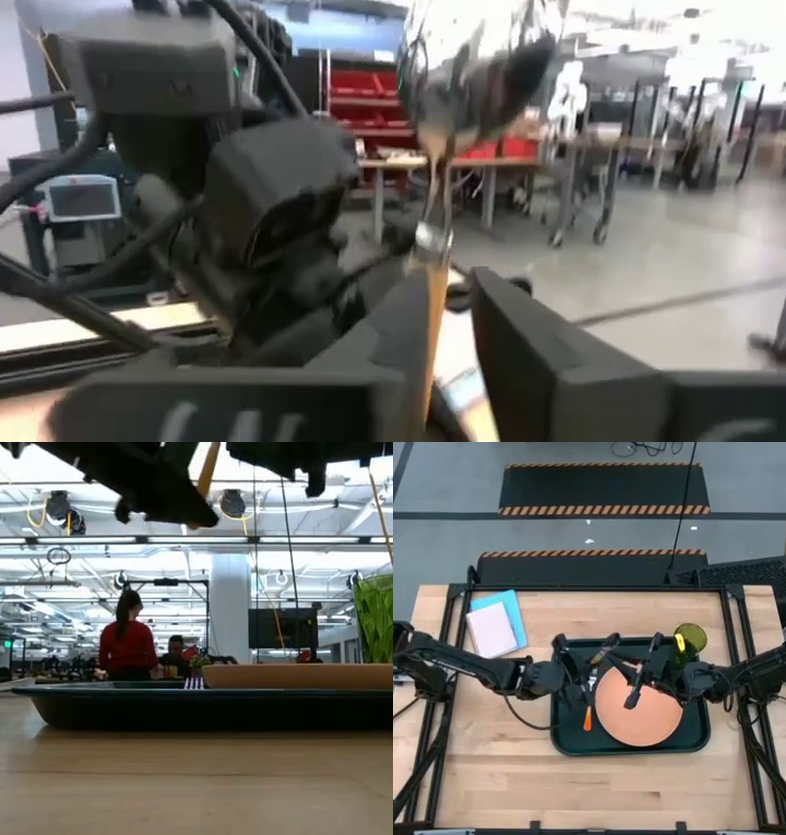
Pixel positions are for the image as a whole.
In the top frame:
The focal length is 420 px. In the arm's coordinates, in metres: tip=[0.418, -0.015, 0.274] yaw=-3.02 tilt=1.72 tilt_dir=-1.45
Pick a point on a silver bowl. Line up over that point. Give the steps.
Silver bowl: pixel (473, 55)
Spot straight below the gripper: (446, 283)
Gap right in the image ≈ 0.004 m
Gap up in the image ≈ -0.008 m (as if seen from straight overhead; perspective puts the point's pixel above the landing spot)
Image right, in the arm's axes = (cos(yaw), sin(yaw)) = (cos(-3.02), sin(-3.02)) = (-0.993, -0.121)
Image up, in the arm's axes = (-sin(yaw), cos(yaw)) = (0.121, -0.993)
Move = gap right * image right + gap up * image up = 0.004 * (-0.993, -0.121) + (-0.008) * (0.121, -0.993) = (-0.005, 0.007) m
Target = tip + move = (0.418, -0.015) + (-0.005, 0.007) = (0.413, -0.008) m
Length of the move = sqrt((-0.005)^2 + 0.007^2) = 0.009 m
Lined up before moving (within 0.02 m)? 0.009 < 0.02, so yes
